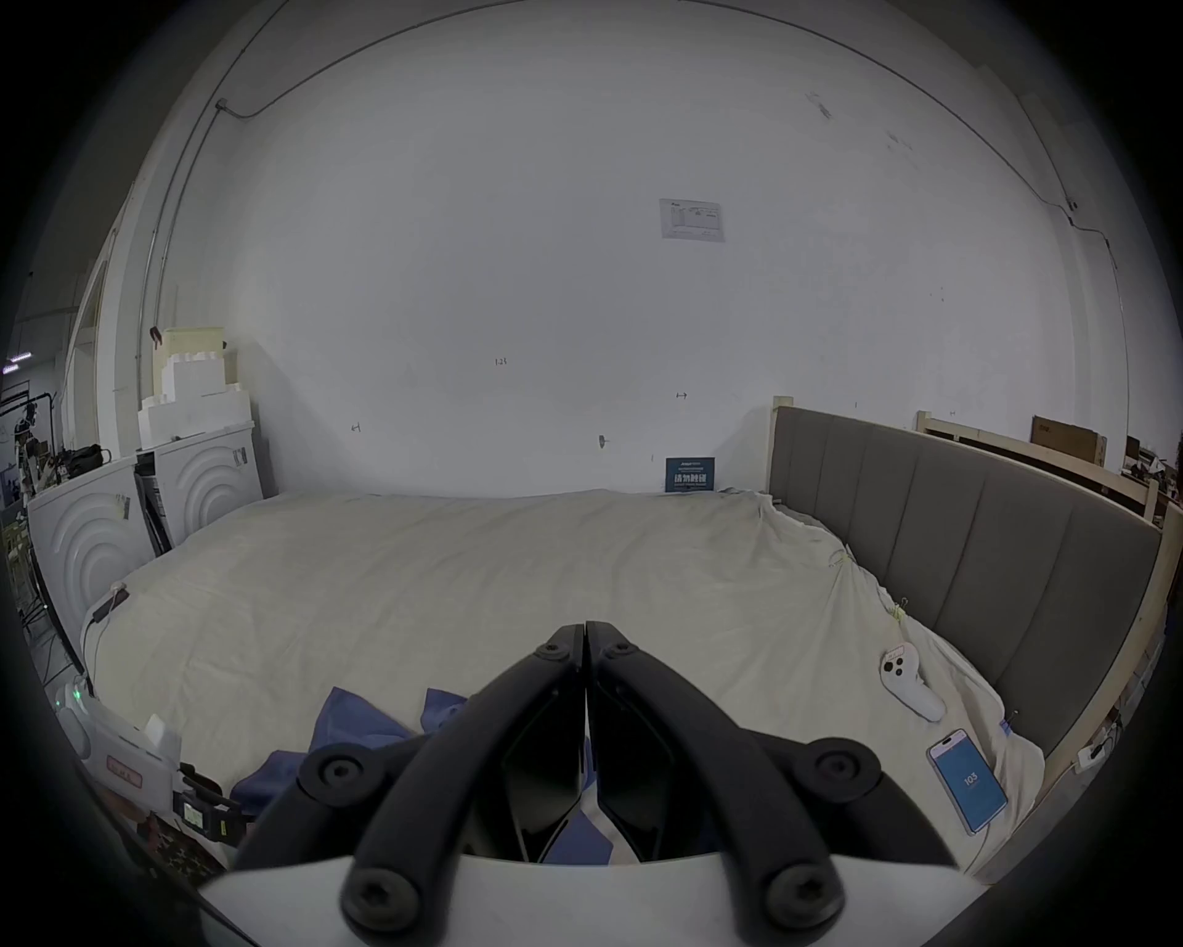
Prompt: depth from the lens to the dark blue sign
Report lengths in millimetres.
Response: 1197 millimeters

